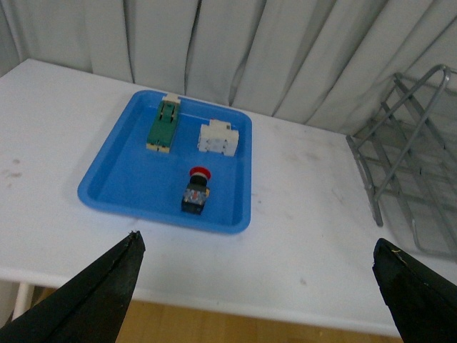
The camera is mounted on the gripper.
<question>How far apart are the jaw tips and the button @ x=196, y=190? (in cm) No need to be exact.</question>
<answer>36 centimetres</answer>
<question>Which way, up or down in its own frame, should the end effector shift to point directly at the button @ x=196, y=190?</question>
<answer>down</answer>
